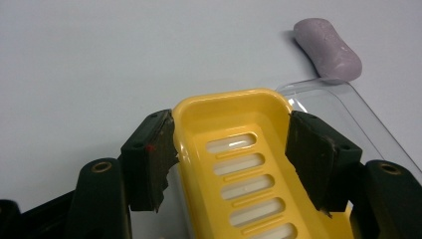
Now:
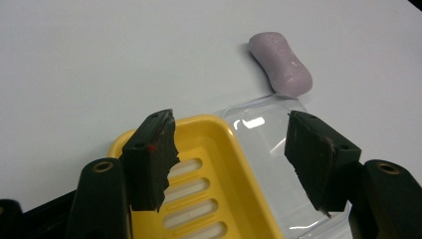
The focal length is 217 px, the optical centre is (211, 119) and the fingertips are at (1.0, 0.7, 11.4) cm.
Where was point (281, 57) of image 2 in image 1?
[330, 42]
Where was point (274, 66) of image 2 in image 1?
[322, 51]
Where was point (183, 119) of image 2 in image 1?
[235, 92]
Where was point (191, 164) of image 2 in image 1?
[244, 139]
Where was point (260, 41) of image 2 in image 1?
[307, 26]
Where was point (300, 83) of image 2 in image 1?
[350, 68]
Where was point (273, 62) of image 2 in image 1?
[321, 47]
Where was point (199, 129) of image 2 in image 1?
[252, 105]
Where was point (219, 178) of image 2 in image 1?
[274, 155]
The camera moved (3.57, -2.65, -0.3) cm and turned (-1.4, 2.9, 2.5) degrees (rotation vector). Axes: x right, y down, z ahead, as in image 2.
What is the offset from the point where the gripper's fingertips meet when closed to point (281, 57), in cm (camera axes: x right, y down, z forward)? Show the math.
In image 1: (330, 42)
Lens distortion: small
Corrected for the turn = (330, 42) rotated by (1.4, -2.9, -2.5) degrees = (314, 33)
Shift in x = 314 - 281 = 33 px
Pixels from centre = 314 - 211 = 103 px
Depth = (focal length * move right - pixels from centre * move ahead) / shift = (217 * 3.57 - 103 * (-0.3)) / 33 = (774.69 - (-30.9)) / 33 = 805.59 / 33 = 24.4 cm
Right of the camera = (x - centre x) * depth / focal length = (281 - 211) * 24.4 / 217 = 7.9 cm
Down from the camera = (y - centre y) * depth / focal length = (57 - 119) * 24.4 / 217 = -7.0 cm
From the fingertips = (right, down, depth) - fingertips = (7.9, -7.0, 24.4) - (1.0, 0.7, 11.4) = (6.9, -7.7, 13.0) cm
Would closing now pinch that exact spot? no
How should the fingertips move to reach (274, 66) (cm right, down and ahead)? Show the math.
In image 1: (322, 51)
Lens distortion: small
Corrected for the turn = (322, 51) rotated by (1.4, -2.9, -2.5) degrees = (306, 42)
Shift in x = 306 - 274 = 32 px
Pixels from centre = 306 - 211 = 95 px
Depth = (focal length * move right - pixels from centre * move ahead) / shift = (217 * 3.57 - 95 * (-0.3)) / 32 = (774.69 - (-28.5)) / 32 = 803.19 / 32 = 25.1 cm
Right of the camera = (x - centre x) * depth / focal length = (274 - 211) * 25.1 / 217 = 7.3 cm
Down from the camera = (y - centre y) * depth / focal length = (66 - 119) * 25.1 / 217 = -6.1 cm
From the fingertips = (right, down, depth) - fingertips = (7.3, -6.1, 25.1) - (1.0, 0.7, 11.4) = (6.3, -6.8, 13.7) cm
Would closing now pinch that exact spot? no
